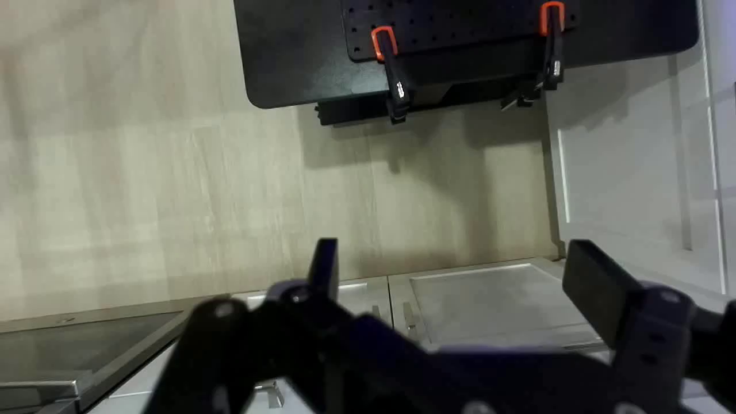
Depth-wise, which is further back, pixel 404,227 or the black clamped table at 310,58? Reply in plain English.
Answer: Of the pair pixel 404,227 and the black clamped table at 310,58, the one farther out is pixel 404,227.
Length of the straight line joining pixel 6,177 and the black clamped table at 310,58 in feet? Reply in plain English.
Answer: The direct distance between pixel 6,177 and the black clamped table at 310,58 works out to 4.6 ft.
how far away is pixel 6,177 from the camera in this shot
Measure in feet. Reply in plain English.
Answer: The image puts pixel 6,177 at a depth of 4.6 ft.
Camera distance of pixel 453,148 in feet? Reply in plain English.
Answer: Pixel 453,148 lies at roughly 4.4 ft from the camera.
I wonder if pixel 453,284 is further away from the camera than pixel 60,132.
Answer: no
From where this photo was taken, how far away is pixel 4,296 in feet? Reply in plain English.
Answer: The camera depth at pixel 4,296 is 4.6 ft.
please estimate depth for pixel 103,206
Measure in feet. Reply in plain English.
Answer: In this image, the depth of pixel 103,206 is roughly 4.5 ft.
